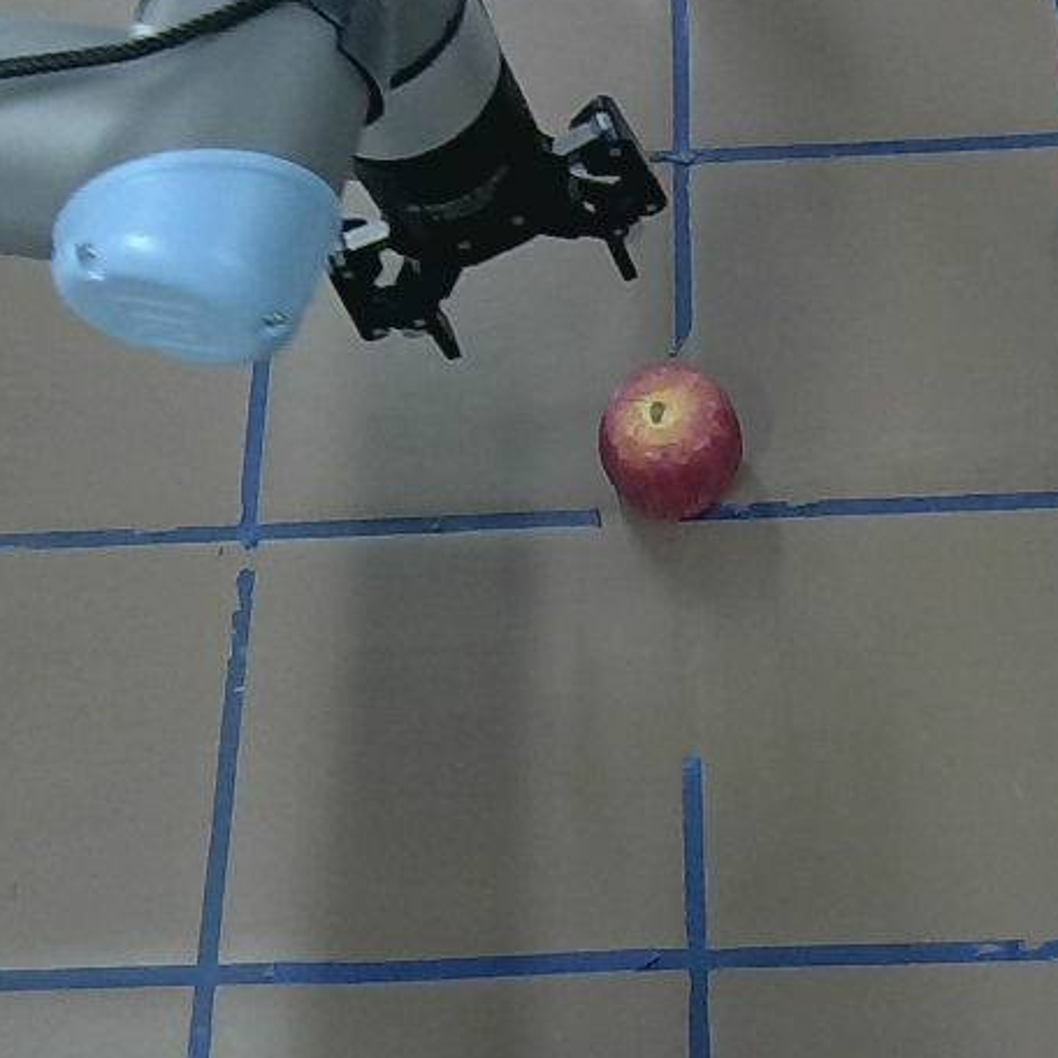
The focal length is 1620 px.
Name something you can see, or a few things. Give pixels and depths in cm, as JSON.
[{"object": "red yellow apple", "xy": [669, 432], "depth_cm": 83.0}]
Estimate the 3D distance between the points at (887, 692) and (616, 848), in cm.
16.0
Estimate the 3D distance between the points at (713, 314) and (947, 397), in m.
0.143
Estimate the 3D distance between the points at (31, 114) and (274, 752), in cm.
43.3
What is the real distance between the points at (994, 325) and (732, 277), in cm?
15.3
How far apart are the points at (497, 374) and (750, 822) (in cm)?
29.9
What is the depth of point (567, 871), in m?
0.804
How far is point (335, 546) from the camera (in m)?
0.890
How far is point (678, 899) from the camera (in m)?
0.797
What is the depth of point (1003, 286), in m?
0.935
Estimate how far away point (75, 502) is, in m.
0.910
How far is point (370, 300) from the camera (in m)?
0.714
